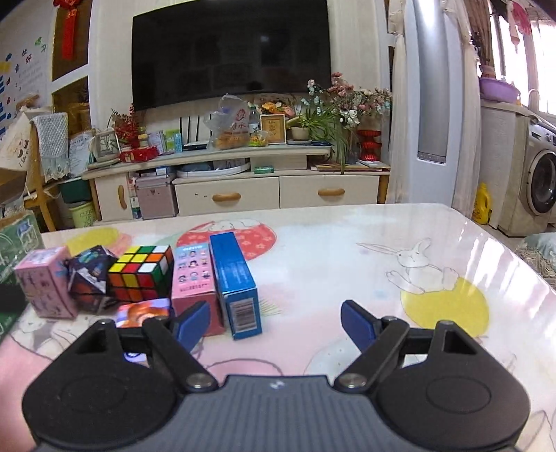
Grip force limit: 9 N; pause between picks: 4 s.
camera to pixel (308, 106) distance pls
127.9 cm

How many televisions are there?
There is one television.

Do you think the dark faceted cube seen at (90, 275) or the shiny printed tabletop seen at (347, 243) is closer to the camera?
the dark faceted cube

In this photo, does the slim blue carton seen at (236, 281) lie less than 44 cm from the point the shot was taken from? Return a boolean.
true

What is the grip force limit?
9 N

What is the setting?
It looks like a living room in a home.

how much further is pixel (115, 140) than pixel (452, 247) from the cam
89.0 cm

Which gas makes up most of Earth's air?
Nitrogen

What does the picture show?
A black gripper reaches over a shiny printed tabletop holding colorful cubes and small boxes, with a cabinet and a washing machine in the background.

